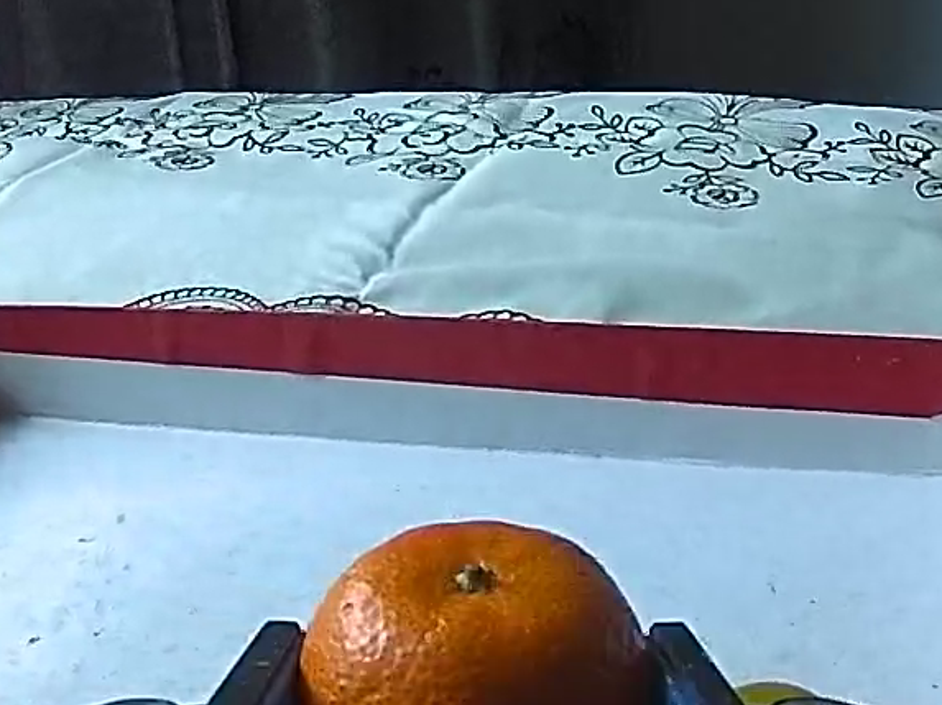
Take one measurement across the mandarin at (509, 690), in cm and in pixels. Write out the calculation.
Actual size ≈ 3.4 cm
Edge pixels: (301, 690), (651, 690)
Size in pixels = 651 - 301 = 350 px
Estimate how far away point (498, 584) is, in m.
0.115
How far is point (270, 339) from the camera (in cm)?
32.2
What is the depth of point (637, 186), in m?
0.472
